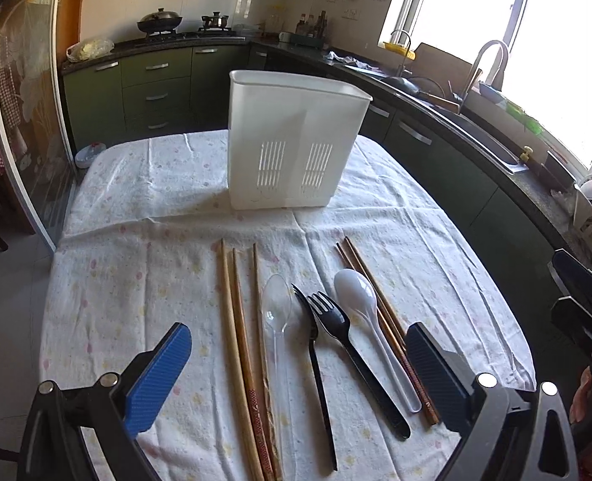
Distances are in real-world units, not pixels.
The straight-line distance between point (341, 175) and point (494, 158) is 57.5 cm.
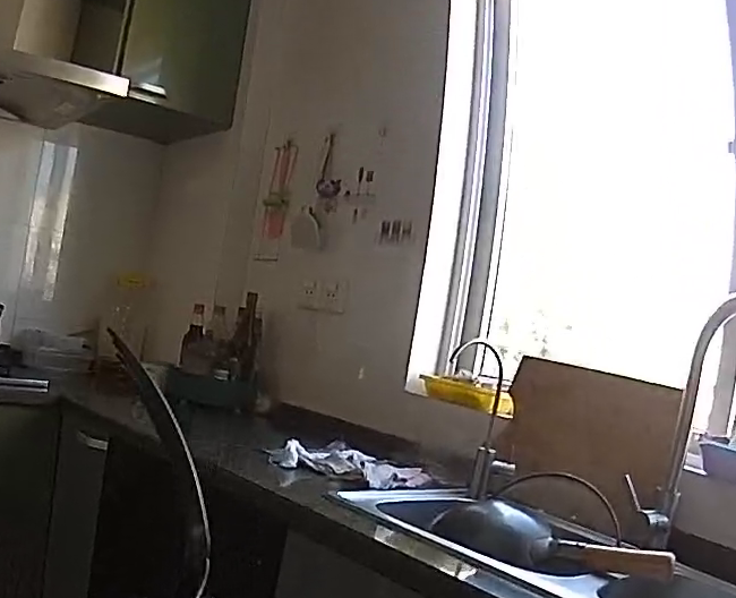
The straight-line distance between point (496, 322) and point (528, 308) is 9.1 cm.
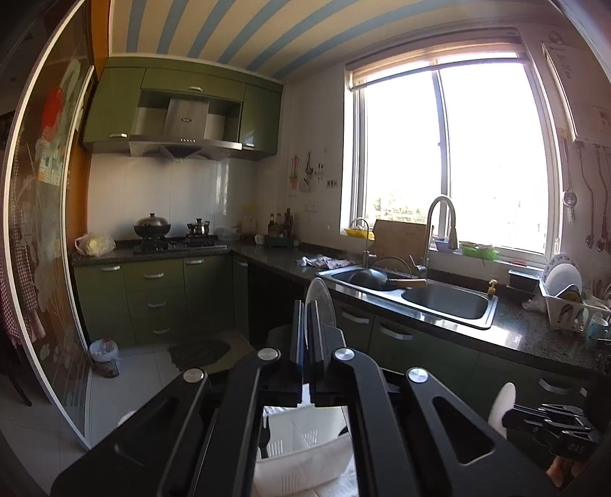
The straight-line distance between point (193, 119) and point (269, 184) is 99.1 cm.
